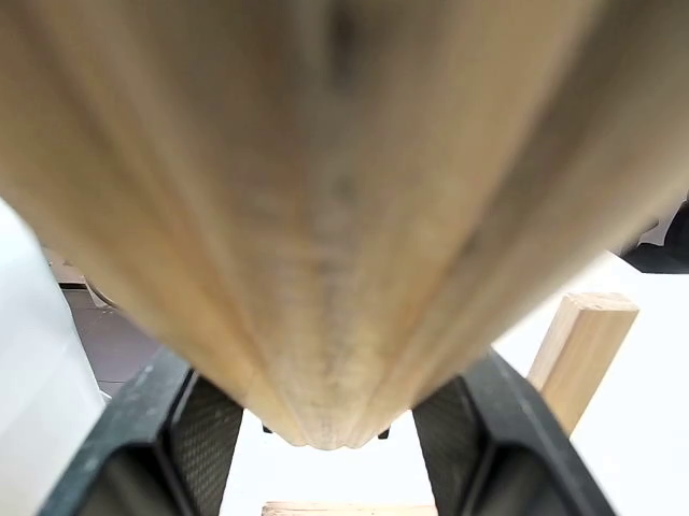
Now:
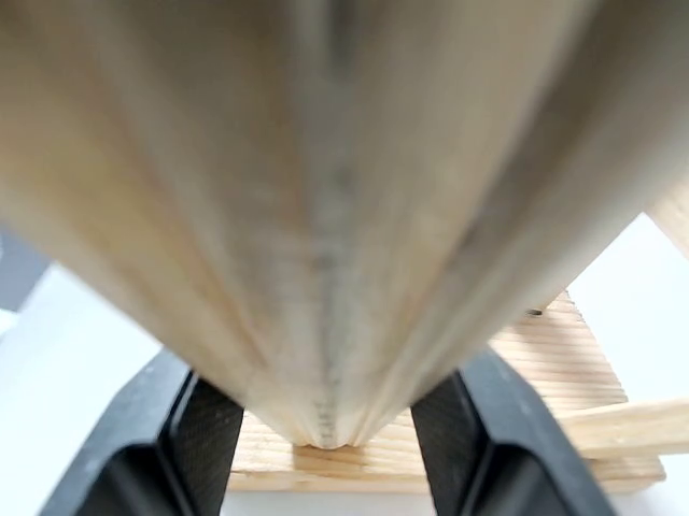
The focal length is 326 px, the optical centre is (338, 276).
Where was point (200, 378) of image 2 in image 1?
on the gripper
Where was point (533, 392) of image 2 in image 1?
on the gripper
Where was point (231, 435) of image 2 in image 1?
on the gripper
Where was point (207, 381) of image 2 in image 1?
on the gripper
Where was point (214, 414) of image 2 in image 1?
on the gripper
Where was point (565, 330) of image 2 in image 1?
out of view
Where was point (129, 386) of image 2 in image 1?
on the gripper
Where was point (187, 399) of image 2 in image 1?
on the gripper
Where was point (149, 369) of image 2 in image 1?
on the gripper
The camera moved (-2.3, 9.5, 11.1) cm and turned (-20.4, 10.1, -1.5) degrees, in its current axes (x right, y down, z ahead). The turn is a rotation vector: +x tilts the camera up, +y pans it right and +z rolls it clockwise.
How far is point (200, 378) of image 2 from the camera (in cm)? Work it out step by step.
Same point in image 1: it moves with the camera, so can't triangulate
Depth by eye ≈ 6.6 cm
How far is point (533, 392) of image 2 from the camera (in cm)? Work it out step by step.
Same point in image 1: it moves with the camera, so can't triangulate
Depth by eye ≈ 6.2 cm
